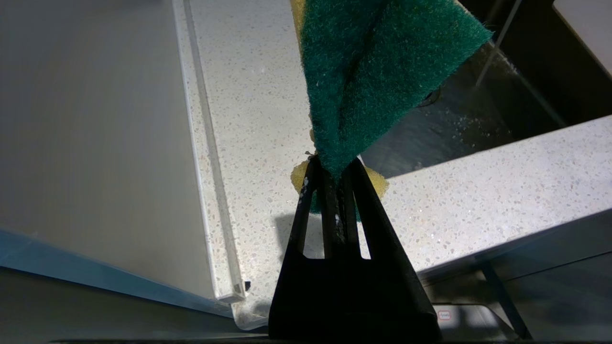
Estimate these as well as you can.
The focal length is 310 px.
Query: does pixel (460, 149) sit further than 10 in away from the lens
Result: yes
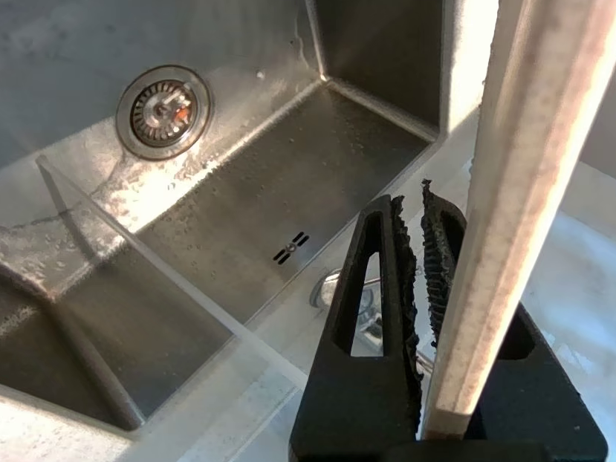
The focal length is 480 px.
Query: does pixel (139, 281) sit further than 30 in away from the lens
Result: no
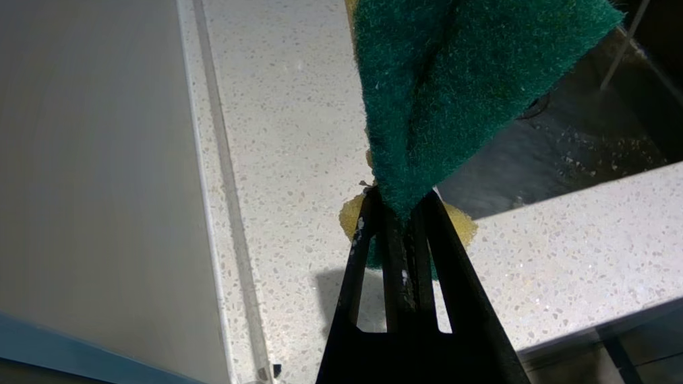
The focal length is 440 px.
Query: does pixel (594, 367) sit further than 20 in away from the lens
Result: yes
